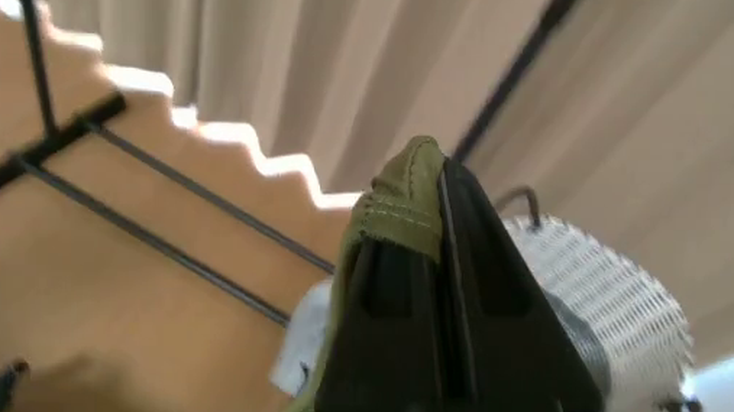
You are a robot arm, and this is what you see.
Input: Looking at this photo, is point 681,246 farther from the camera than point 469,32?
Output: yes
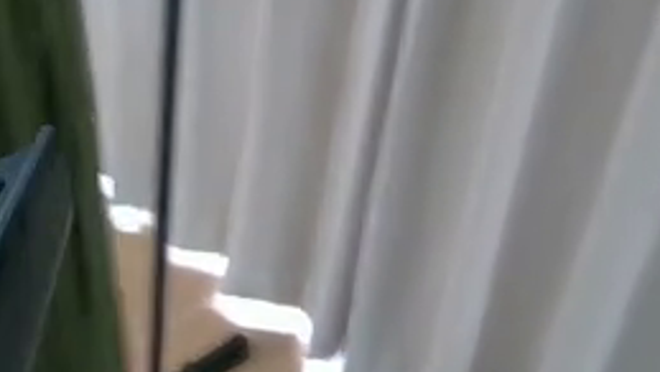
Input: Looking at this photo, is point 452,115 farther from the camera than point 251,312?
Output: no
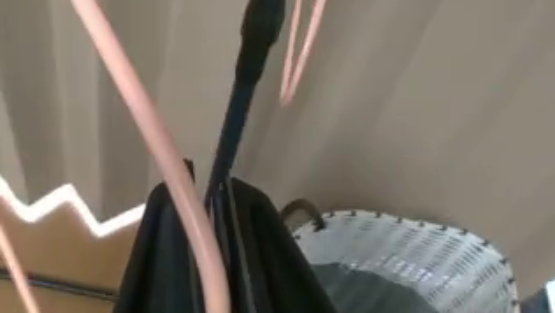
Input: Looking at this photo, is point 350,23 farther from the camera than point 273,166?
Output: no
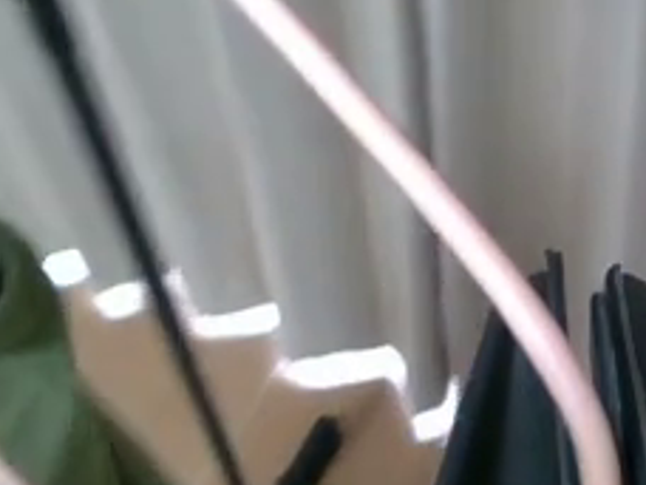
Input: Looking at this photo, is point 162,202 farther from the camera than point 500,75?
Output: yes
